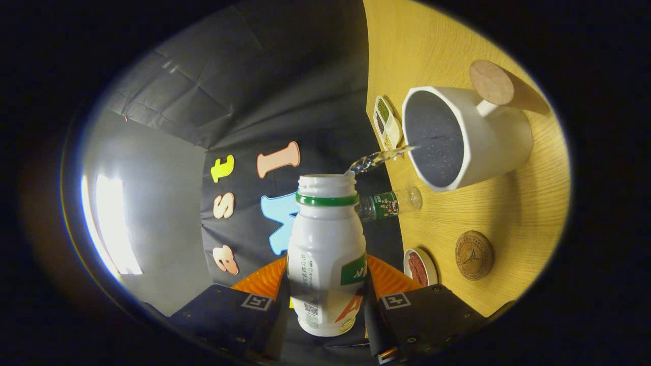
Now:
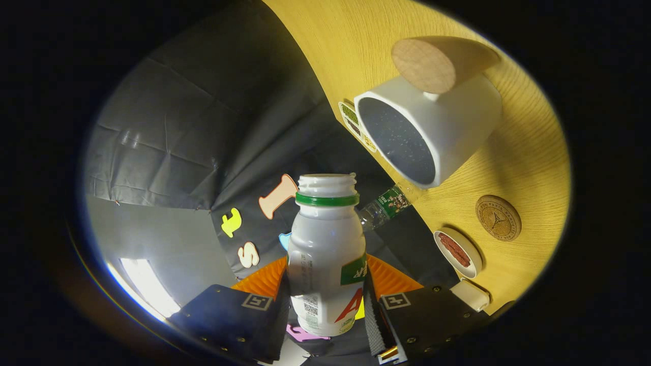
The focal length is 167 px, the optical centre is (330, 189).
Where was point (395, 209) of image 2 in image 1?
[385, 213]
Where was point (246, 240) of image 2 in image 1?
[228, 190]
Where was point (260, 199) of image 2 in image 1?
[260, 156]
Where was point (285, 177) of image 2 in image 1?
[292, 144]
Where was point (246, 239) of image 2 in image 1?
[229, 189]
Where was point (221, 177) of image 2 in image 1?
[232, 123]
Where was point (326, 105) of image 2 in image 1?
[362, 95]
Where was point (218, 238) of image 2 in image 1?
[203, 179]
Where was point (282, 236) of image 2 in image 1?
[264, 198]
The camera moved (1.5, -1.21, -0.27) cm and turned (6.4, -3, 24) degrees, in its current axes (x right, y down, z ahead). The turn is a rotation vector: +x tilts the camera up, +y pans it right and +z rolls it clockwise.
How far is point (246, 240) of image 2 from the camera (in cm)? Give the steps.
Same point in image 1: (228, 190)
Lens distortion: too large to triangulate
Depth ≈ 93.0 cm
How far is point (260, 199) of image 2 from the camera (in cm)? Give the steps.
Same point in image 1: (260, 156)
Lens distortion: too large to triangulate
Depth ≈ 92.4 cm
